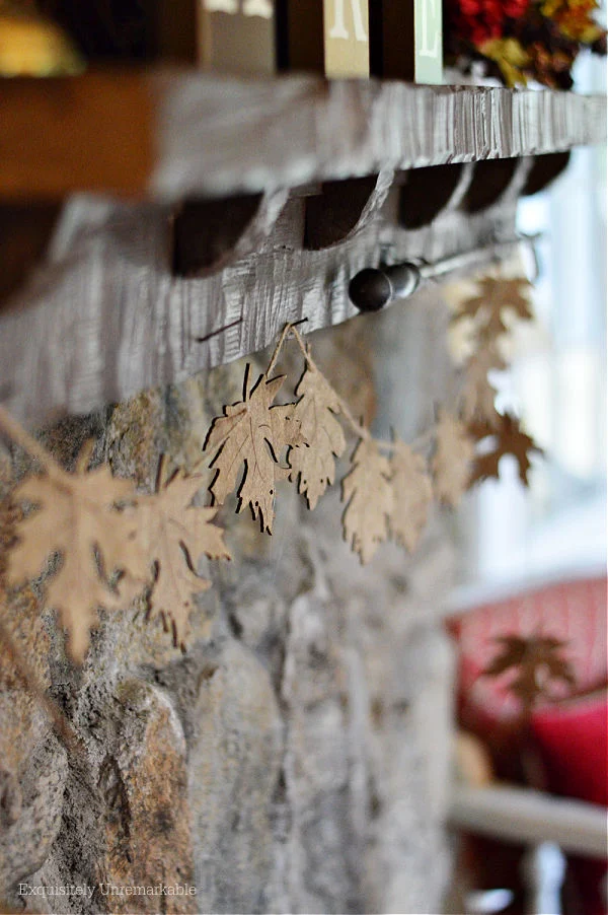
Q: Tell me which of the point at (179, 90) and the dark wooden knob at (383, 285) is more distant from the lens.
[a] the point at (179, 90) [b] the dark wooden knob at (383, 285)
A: b
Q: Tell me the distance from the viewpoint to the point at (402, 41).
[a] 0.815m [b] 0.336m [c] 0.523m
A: a
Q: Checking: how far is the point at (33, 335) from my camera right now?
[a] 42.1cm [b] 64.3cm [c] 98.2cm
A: b
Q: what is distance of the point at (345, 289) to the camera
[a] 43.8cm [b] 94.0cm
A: b
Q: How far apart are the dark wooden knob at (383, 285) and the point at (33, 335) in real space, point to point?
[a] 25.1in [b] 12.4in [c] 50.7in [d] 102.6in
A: b
